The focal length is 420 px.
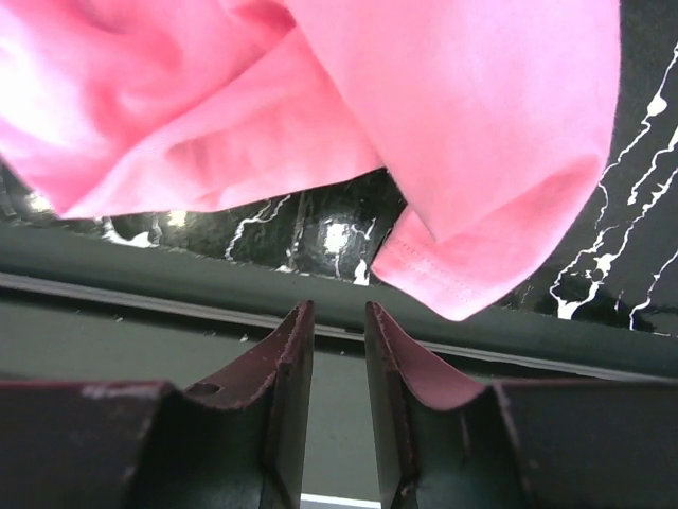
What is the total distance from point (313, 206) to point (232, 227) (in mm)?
37

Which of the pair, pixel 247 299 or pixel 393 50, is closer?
pixel 393 50

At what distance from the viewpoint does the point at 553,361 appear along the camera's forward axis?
0.229 metres

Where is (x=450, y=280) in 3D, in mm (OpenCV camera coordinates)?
(45, 9, 175)

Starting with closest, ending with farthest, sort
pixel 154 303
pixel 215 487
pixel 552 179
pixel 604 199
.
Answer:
1. pixel 215 487
2. pixel 552 179
3. pixel 604 199
4. pixel 154 303

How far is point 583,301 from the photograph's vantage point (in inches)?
7.99

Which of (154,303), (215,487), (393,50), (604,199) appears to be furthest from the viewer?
(154,303)

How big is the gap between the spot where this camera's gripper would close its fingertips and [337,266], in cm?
4.6

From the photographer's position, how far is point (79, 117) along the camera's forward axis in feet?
0.453

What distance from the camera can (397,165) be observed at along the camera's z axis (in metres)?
0.117

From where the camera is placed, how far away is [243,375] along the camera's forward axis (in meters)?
0.084

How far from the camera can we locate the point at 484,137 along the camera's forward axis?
0.116 metres

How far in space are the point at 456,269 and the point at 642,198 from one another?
88mm

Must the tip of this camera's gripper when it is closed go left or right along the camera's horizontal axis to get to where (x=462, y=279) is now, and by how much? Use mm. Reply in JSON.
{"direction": "right", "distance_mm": 51}

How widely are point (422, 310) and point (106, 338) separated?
160 millimetres

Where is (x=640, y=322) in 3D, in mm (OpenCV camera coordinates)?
(152, 33, 210)

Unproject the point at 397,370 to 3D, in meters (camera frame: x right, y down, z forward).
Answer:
(0.012, 0.024, 0.088)

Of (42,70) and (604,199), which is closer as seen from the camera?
(42,70)

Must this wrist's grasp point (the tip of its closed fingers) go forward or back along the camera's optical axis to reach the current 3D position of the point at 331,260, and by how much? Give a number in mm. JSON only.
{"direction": "forward", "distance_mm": 42}

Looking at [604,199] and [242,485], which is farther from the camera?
[604,199]

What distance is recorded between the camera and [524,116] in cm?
11.3

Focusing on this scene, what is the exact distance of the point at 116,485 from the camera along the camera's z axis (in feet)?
0.098

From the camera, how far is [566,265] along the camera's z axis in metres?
0.193

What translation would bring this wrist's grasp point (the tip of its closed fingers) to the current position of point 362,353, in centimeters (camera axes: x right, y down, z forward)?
(1.2, 3.0, 6.9)

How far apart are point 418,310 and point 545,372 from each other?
0.086 meters

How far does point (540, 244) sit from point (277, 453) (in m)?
0.117

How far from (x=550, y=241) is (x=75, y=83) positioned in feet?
0.552
